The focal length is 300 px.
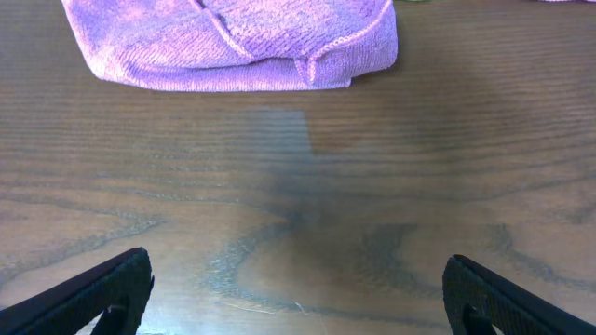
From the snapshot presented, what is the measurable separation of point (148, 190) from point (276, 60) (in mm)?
121

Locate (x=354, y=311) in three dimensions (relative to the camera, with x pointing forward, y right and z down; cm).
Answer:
(17.1, 3.4, 8.3)

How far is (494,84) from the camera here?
0.215 m

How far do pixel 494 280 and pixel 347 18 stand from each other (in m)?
0.174

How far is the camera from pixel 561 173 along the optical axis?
19.5 cm

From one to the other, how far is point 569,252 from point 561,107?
10.0 centimetres

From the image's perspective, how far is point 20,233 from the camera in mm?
185

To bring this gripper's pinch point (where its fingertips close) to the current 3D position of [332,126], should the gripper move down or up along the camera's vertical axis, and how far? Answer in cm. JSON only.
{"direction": "up", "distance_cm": 6.2}

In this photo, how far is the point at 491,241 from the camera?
18.2 cm

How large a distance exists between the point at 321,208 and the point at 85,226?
0.485ft

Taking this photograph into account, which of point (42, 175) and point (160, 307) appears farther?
point (42, 175)

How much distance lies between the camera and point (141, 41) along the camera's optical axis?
0.189m

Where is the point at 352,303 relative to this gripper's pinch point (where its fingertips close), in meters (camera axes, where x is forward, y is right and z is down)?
(0.078, 0.033, 0.044)

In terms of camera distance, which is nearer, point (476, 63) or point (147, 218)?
point (147, 218)

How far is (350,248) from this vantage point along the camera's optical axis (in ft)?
0.597

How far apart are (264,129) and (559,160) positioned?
0.196m

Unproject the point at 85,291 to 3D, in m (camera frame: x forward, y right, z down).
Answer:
(0.067, -0.047, 0.028)

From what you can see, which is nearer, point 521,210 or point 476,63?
point 521,210

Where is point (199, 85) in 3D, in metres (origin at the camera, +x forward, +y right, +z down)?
(0.204, -0.065, -0.055)

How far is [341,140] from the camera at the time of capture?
0.203 metres

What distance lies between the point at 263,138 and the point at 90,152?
0.116m

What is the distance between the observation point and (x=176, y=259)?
181 millimetres

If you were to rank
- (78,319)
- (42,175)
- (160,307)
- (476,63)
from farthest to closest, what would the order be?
(476,63)
(42,175)
(160,307)
(78,319)

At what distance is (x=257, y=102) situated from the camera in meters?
0.211

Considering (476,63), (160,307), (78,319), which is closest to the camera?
(78,319)

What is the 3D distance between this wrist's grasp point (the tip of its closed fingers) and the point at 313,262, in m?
0.089

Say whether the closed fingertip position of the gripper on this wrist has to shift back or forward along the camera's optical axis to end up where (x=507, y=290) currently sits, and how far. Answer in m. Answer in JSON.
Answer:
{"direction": "back", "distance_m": 0.025}
